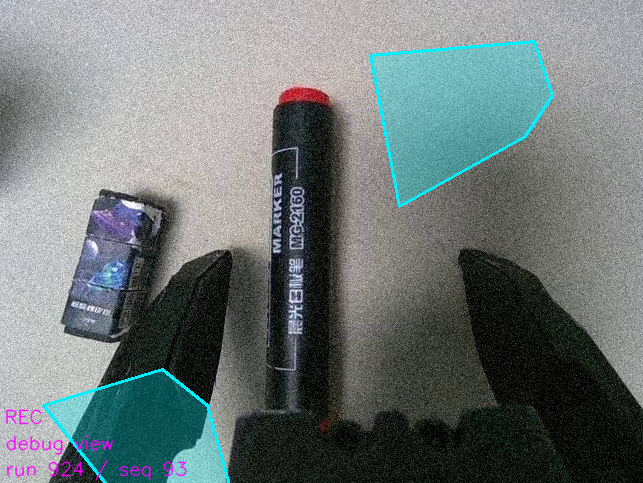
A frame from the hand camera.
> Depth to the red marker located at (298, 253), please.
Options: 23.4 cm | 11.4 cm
11.4 cm
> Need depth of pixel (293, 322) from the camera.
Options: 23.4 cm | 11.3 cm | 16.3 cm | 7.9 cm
11.3 cm
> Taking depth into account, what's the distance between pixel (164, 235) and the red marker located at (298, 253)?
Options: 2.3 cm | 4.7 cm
4.7 cm
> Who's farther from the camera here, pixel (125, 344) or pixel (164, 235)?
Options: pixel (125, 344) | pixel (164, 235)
pixel (164, 235)
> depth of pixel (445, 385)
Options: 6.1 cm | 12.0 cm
12.0 cm
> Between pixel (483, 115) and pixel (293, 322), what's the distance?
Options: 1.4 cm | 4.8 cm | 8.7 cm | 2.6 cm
8.7 cm
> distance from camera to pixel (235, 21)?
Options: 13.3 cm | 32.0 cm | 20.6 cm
13.3 cm
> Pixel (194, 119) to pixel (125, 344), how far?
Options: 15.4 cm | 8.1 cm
8.1 cm
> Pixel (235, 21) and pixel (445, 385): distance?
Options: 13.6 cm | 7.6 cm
13.6 cm
